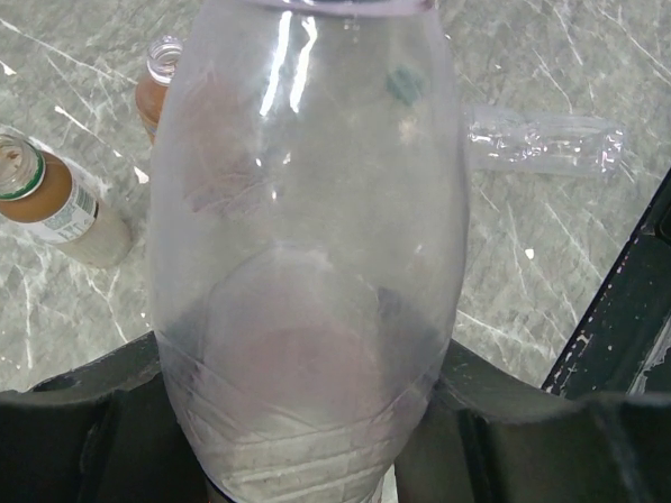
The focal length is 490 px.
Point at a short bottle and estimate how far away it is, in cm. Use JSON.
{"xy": [28, 182], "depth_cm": 30.4}
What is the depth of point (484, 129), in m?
0.48
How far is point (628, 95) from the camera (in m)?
0.54
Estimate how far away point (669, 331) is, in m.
0.45
